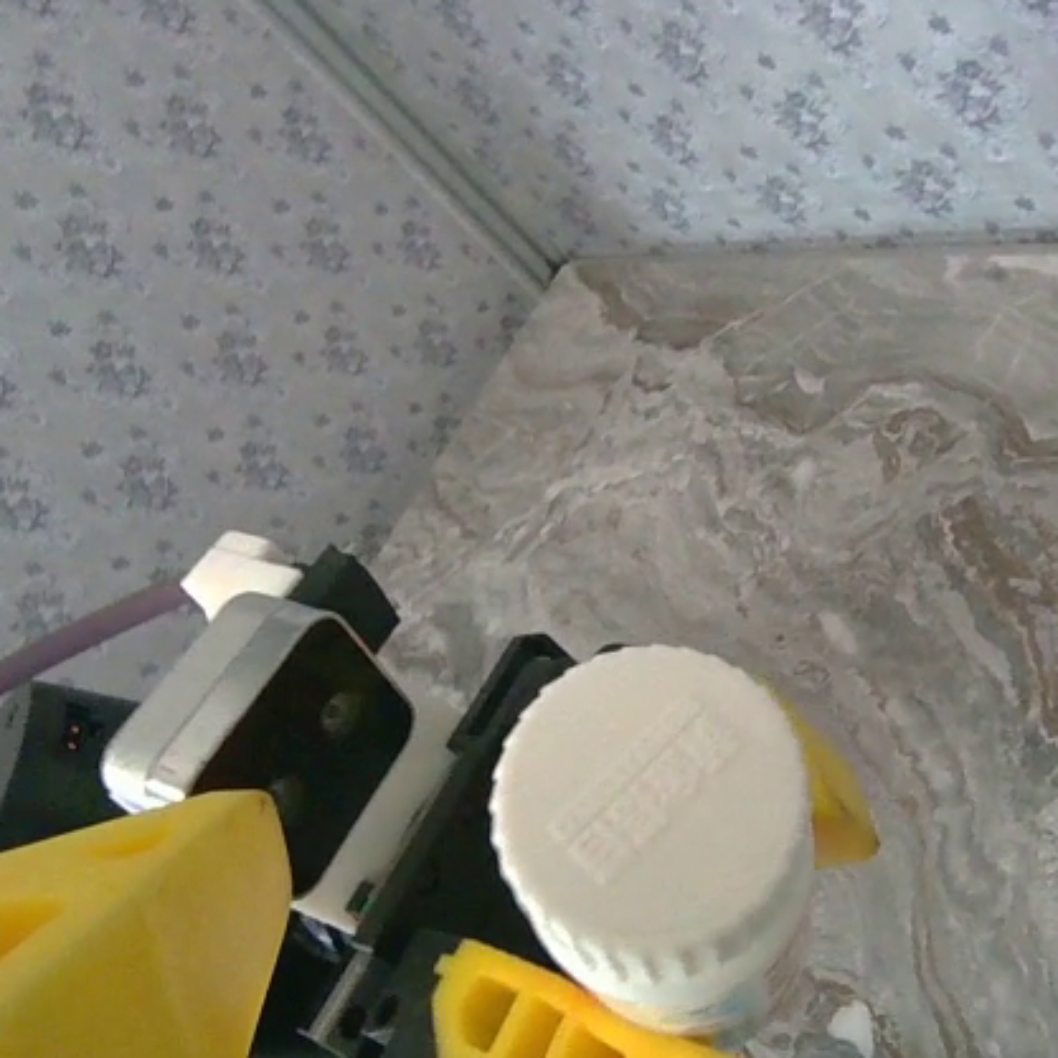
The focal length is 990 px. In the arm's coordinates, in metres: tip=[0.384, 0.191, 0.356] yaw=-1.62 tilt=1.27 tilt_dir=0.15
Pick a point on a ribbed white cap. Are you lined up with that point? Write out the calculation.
Ribbed white cap: at (653, 823)
Where the gripper would land, going straight down: right of the picture
Offset right in the picture ≈ -0.021 m
Offset up in the picture ≈ 0.016 m
Picture right, in the arm's axes = (cos(yaw), sin(yaw)) = (cos(-1.62), sin(-1.62)) = (-0.049, -0.999)
Picture up, in the arm's axes = (-sin(yaw), cos(yaw)) = (0.999, -0.049)
Move = offset right × picture right + offset up × picture up = -0.021 × (-0.049, -0.999) + 0.016 × (0.999, -0.049) = (0.017, 0.020) m
Target = tip + move = (0.384, 0.191) + (0.017, 0.020) = (0.401, 0.211) m
Distance to move = √(0.017² + 0.020²) = 0.026 m
Lined up (within 0.02 m)? 0.026 ≥ 0.02, so no
